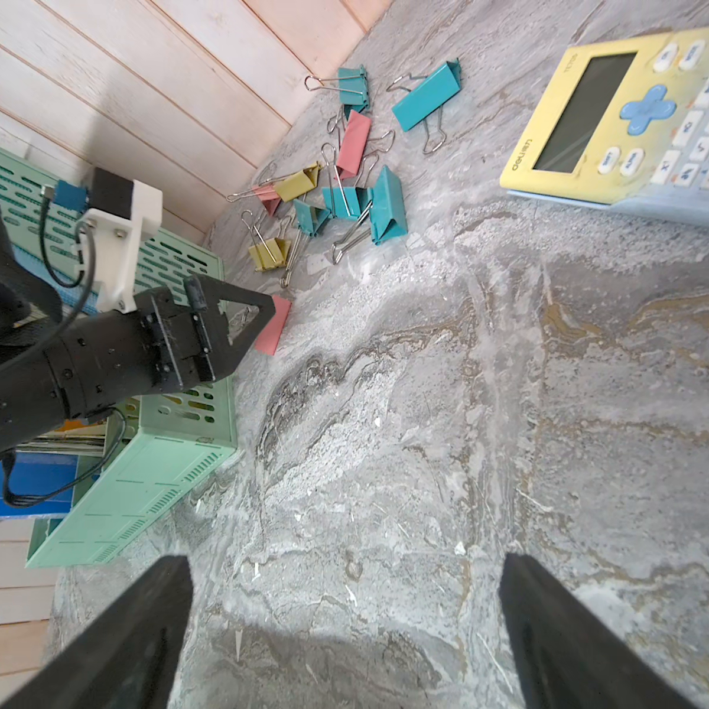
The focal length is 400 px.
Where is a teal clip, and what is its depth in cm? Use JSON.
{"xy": [389, 212], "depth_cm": 29.3}
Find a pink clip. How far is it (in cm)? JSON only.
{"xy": [357, 131], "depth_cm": 35.6}
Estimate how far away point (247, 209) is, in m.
0.514
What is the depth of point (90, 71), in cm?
45.7
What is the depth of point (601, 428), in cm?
17.5
